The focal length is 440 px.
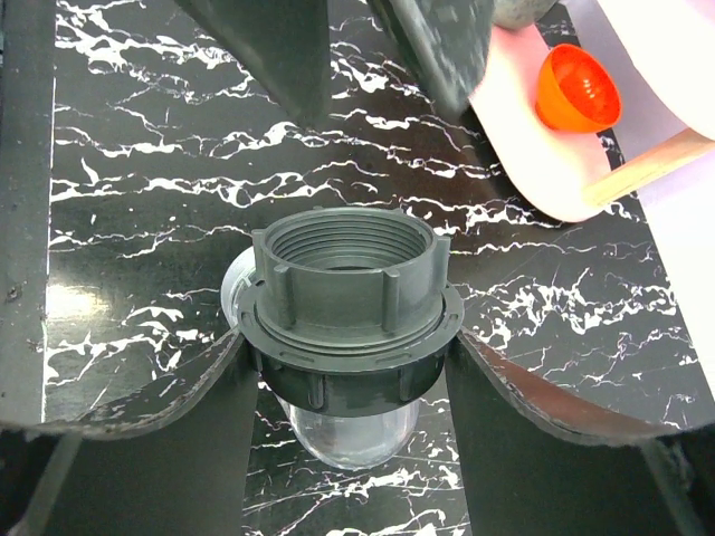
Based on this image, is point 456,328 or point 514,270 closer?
point 456,328

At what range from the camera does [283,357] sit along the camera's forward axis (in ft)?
0.36

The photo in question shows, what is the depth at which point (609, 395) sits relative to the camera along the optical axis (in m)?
0.47

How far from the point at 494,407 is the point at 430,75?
0.228ft

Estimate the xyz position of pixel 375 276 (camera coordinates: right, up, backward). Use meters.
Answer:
(0.003, -0.001, -0.106)

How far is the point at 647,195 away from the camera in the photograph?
617 mm

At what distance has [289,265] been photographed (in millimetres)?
109

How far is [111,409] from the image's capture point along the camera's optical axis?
0.08 meters

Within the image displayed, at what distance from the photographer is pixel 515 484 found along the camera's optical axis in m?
0.08

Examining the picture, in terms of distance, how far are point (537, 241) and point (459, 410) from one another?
1.397 ft

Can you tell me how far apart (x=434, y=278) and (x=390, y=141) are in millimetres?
368

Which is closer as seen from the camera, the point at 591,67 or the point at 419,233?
the point at 419,233

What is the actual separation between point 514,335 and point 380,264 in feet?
1.12

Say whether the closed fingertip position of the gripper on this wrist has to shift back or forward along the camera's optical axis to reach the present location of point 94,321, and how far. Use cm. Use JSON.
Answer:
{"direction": "forward", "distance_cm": 14.8}

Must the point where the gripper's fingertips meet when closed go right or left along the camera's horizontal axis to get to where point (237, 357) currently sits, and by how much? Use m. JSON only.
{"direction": "left", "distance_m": 0.031}

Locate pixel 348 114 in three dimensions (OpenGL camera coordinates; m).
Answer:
(-0.014, 0.163, -0.449)

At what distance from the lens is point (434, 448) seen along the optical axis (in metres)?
0.37

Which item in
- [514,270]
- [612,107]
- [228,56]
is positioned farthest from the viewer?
[612,107]

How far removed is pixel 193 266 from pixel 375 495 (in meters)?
0.23

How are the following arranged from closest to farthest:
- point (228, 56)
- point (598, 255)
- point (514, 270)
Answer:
point (228, 56) < point (514, 270) < point (598, 255)

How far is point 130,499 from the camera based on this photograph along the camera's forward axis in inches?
2.46

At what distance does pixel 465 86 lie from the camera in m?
0.09

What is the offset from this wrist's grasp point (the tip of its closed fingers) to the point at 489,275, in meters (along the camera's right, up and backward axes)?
(0.136, 0.017, -0.309)

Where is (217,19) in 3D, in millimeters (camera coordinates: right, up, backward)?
(-49, 85, -146)

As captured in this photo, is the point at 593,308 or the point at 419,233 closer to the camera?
the point at 419,233

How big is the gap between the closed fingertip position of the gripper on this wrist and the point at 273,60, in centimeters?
10.0

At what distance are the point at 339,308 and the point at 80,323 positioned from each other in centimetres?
26.2
